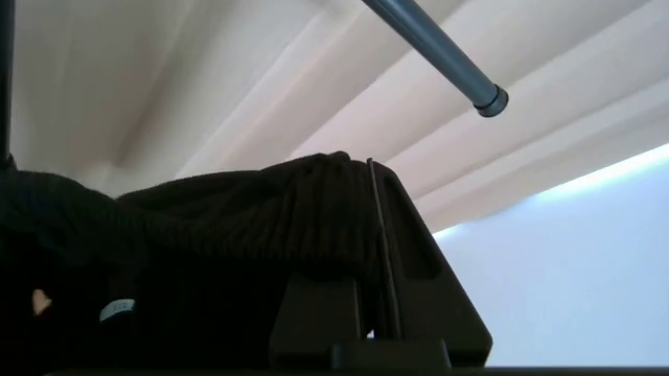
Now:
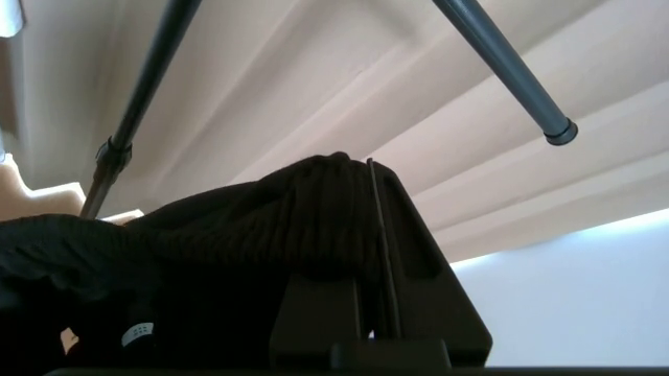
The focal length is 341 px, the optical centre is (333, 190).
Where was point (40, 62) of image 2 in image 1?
out of view
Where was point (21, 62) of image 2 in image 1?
out of view
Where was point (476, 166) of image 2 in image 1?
[424, 138]
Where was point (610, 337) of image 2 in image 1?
[567, 292]
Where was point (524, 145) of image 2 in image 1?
[468, 112]
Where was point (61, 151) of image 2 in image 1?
out of view
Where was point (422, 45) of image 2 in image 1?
[346, 13]
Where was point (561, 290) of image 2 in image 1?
[520, 252]
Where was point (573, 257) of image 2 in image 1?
[529, 218]
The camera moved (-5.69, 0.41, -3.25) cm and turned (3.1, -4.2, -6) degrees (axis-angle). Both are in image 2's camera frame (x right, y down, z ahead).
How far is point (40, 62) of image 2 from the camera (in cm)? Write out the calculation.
Same point in image 1: out of view, so can't triangulate
Depth ≈ 57.4 cm
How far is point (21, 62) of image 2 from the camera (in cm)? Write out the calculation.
Same point in image 1: out of view, so can't triangulate
Depth ≈ 56.4 cm
